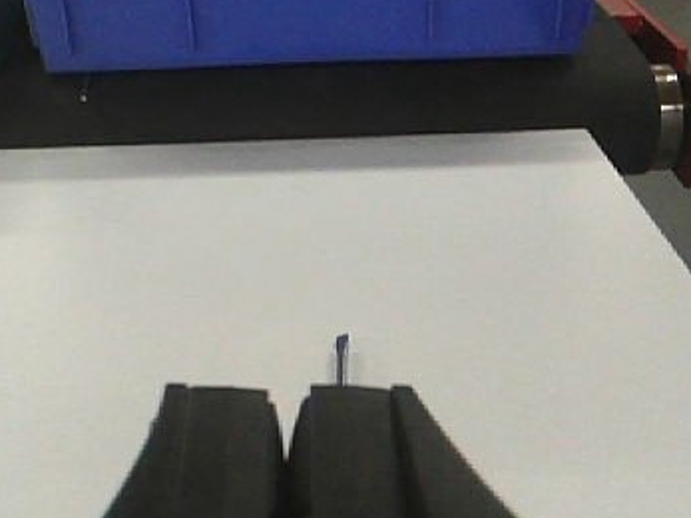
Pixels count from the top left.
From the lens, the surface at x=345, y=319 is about 53.8 centimeters away.
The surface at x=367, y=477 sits 9.8 centimeters from the camera.
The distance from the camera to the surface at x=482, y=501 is 9.5 centimeters.
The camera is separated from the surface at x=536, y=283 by 56.5 centimeters.
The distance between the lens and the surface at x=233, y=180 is 70.0 centimeters.
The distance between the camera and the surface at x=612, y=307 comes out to 54.0 centimeters.
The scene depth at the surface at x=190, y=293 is 56.4 centimeters.
